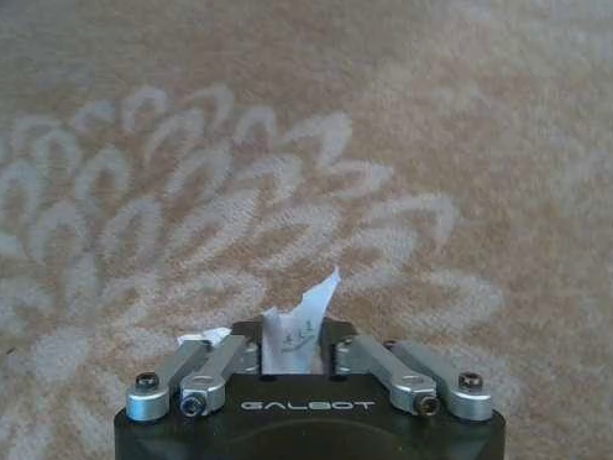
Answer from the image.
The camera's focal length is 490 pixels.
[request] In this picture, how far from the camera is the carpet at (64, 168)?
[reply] ~0.329 metres
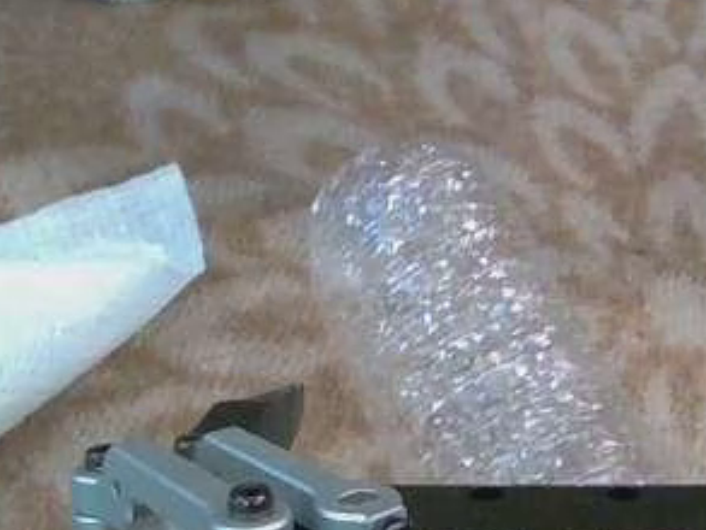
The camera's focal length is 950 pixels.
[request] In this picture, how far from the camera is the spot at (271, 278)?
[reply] ~0.303 metres
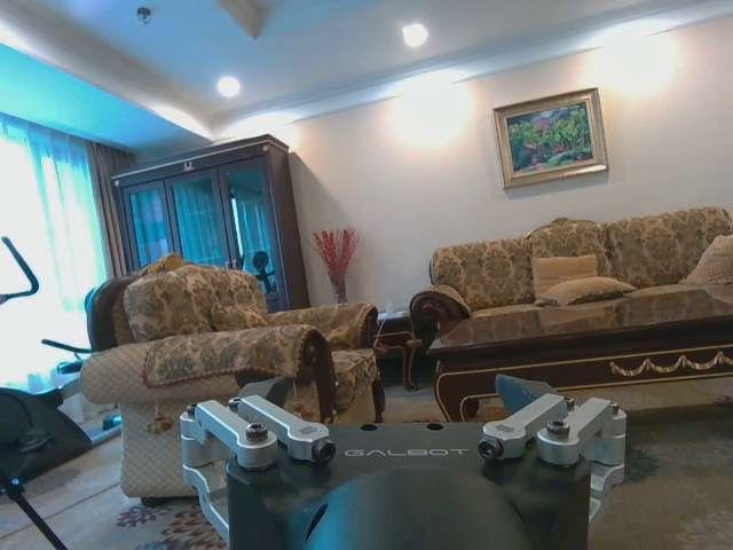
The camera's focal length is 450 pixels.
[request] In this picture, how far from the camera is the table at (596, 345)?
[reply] ~1.565 metres
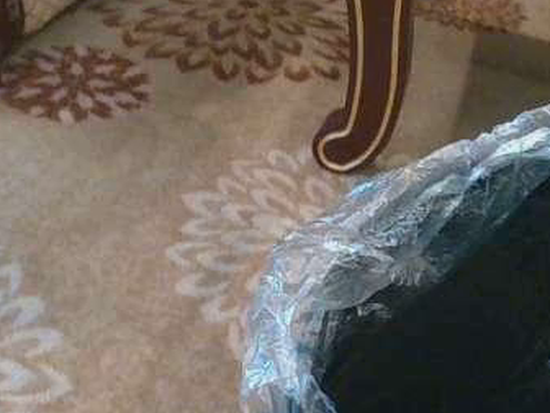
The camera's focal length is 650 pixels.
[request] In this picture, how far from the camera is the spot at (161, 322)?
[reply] ~0.647 metres
